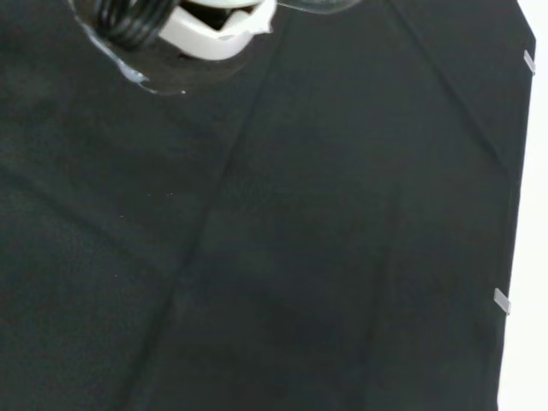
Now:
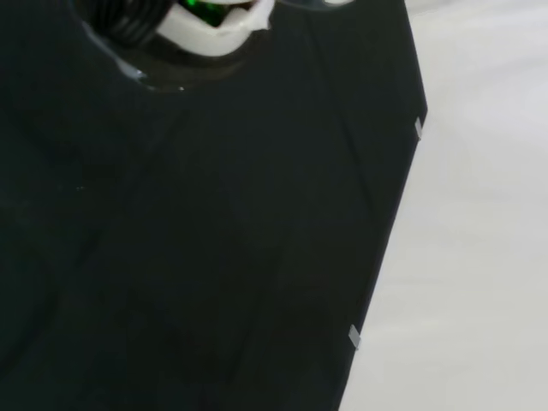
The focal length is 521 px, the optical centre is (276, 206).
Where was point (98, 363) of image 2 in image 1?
[222, 360]
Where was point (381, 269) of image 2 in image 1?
[518, 223]
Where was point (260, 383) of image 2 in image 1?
[400, 362]
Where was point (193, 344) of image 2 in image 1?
[317, 330]
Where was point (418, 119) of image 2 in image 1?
[526, 53]
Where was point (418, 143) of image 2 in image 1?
[532, 78]
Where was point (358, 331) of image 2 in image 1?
[505, 295]
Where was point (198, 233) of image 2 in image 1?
[297, 218]
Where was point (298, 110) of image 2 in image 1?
[380, 72]
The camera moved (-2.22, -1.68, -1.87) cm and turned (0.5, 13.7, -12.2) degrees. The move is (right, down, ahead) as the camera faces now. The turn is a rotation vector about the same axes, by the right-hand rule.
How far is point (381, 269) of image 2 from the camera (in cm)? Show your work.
Same point in image 1: (518, 223)
Lens distortion: small
Without the rotation = (518, 223) rotated by (-0.5, -13.7, 12.2) degrees = (372, 261)
Shift in x = 372 - 381 = -9 px, too small to triangulate
Depth by eye ~ 83.1 cm
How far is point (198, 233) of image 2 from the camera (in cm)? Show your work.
Same point in image 1: (297, 218)
Lens distortion: small
Without the rotation = (297, 218) rotated by (-0.5, -13.7, 12.2) degrees = (168, 214)
Shift in x = 168 - 198 = -30 px
Pixels from centre = 168 - 276 = -108 px
Depth = (focal length * move right - pixels from centre * move ahead) / shift = (521 * (-2.22) - (-108) * (-1.87)) / (-30) = (-1156.62 - 201.96) / (-30) = -1358.58 / (-30) = 45.3 cm
